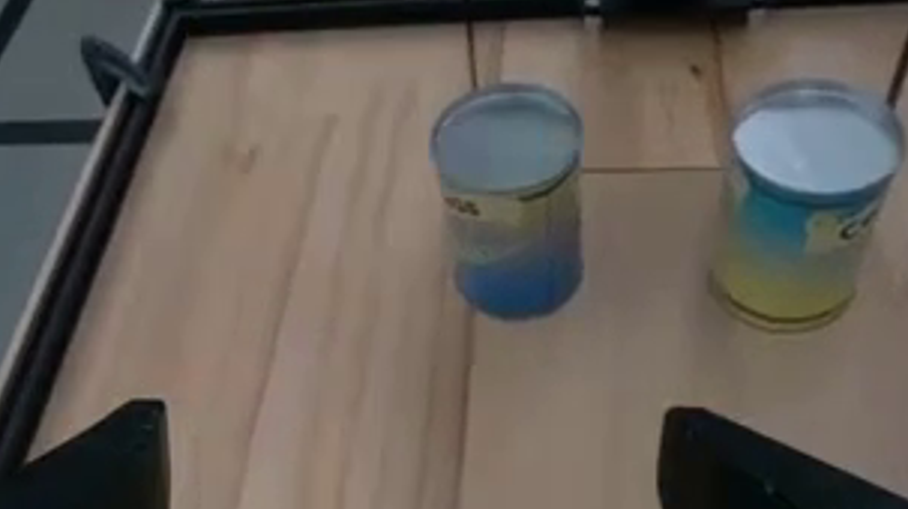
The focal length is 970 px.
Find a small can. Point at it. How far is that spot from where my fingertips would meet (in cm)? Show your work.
Where the fingertips would meet: at (441, 461), depth: about 11.0 cm
Small can: at (813, 133), depth: about 41.3 cm
Ahead = object depth - fingertip depth = 41.3 - 11.0 = 30.3 cm
Right of the fingertips: about 18.8 cm
Down from the fingertips: about -8.7 cm
Straight-line distance = sqrt(ahead^2 + right^2 + down^2) = sqrt(30.3^2 + 18.8^2 + (-8.7)^2) = 36.7 cm
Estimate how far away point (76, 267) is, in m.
0.620
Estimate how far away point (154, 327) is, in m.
0.589
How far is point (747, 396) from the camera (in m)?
0.485
